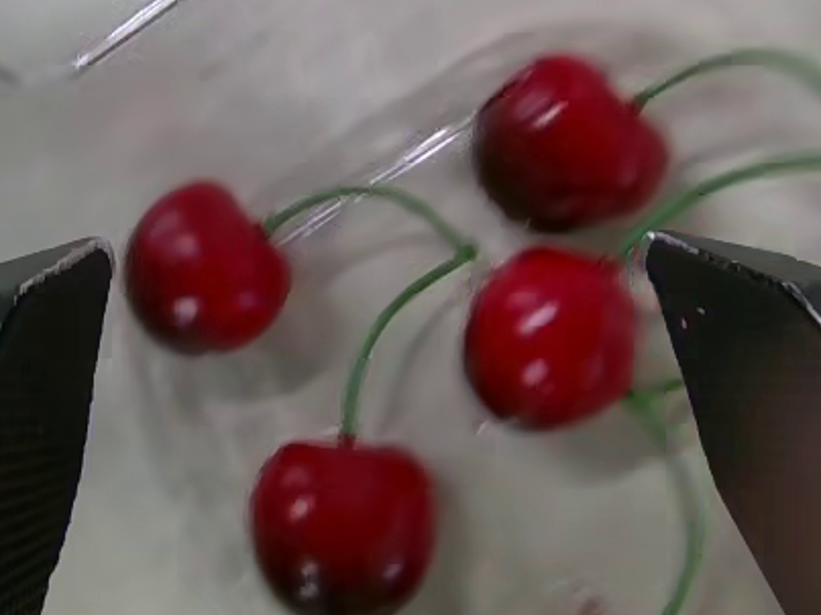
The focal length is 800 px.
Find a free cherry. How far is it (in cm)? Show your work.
Position in the image: (549, 343)
Edge pixels: (550, 249), (550, 426)
Apparent size = 426 − 249 = 177 px
True size ≈ 2.8 cm
Depth = focal length × true size / apparent size = 800 × 2.8 / 177 = 12.7 cm
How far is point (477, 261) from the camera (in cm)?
14.5
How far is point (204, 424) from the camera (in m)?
0.155
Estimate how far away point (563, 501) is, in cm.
13.2
